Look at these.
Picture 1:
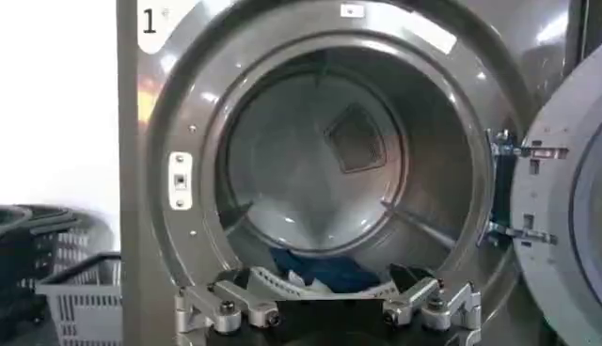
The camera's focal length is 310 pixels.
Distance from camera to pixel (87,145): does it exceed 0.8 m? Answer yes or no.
no
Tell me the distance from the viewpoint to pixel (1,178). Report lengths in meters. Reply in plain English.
In camera coordinates, pixel (1,178) has a depth of 0.391 m.
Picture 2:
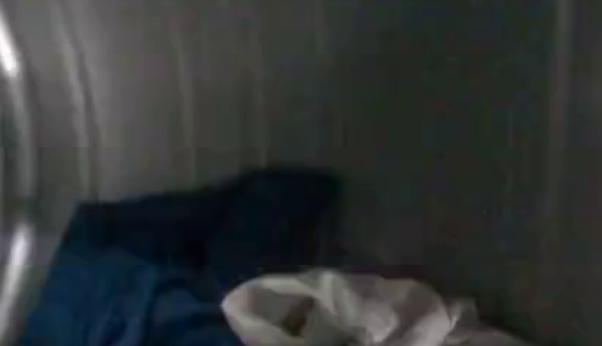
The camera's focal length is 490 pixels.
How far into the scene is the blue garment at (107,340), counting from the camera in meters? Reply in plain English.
The blue garment at (107,340) is at a depth of 0.362 m.
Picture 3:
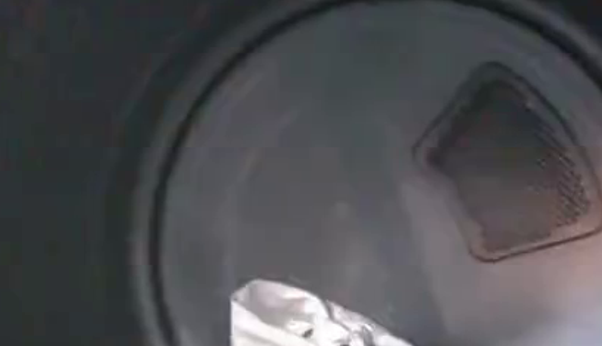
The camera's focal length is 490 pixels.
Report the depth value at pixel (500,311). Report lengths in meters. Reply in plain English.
From the viewpoint of this photo, pixel (500,311) is 0.564 m away.
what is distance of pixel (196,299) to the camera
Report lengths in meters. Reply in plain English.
In this image, the depth of pixel (196,299) is roughly 0.625 m.
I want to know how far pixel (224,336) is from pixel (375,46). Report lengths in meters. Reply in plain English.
Between pixel (224,336) and pixel (375,46), the distance is 0.417 m.
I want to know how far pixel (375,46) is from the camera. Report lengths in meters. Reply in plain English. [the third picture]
Looking through the camera, pixel (375,46) is about 0.626 m away.
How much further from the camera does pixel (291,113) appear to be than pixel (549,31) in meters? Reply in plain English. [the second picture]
Pixel (291,113) is farther from the camera than pixel (549,31) by 0.093 m.
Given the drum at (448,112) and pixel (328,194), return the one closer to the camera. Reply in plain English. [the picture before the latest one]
Of the drum at (448,112) and pixel (328,194), the one in front from the camera's view is the drum at (448,112).
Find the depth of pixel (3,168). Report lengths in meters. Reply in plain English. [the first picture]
The depth of pixel (3,168) is 0.392 m.
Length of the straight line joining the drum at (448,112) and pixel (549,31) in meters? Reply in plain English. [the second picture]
The estimated distance from pixel (549,31) to the drum at (448,112) is 0.063 m.
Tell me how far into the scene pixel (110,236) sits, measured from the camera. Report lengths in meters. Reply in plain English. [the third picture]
The scene depth at pixel (110,236) is 0.566 m.
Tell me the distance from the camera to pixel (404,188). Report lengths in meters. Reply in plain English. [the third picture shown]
In camera coordinates, pixel (404,188) has a depth of 0.613 m.
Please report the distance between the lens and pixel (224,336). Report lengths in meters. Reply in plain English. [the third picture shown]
The scene depth at pixel (224,336) is 0.615 m.
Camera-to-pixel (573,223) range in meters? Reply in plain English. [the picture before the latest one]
The image puts pixel (573,223) at a depth of 0.233 m.
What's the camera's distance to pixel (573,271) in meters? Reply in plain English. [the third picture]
The scene depth at pixel (573,271) is 0.546 m.
